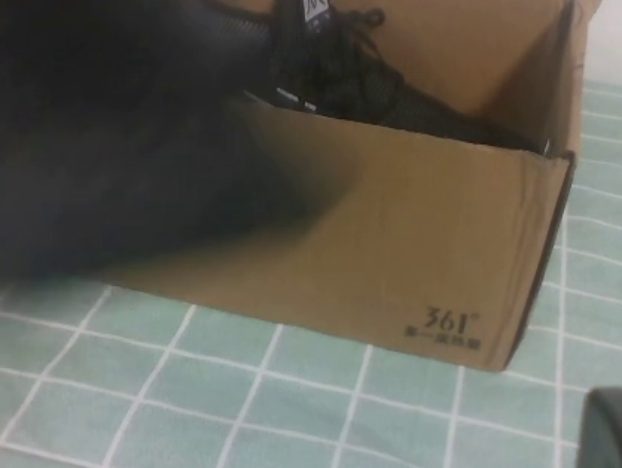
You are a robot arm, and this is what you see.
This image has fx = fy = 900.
<question>What distance separates the spot at (x=579, y=14) from the camera? In metres, please.</question>
<answer>Close to 0.472 m.</answer>
<question>From the camera, how far is the spot at (x=439, y=300)? In metres, please.</question>
<answer>Looks like 0.409 m.</answer>
<question>how far the spot at (x=168, y=209) from the spot at (x=244, y=198)
In metres, please.</question>
<answer>Best guess: 0.035 m.</answer>
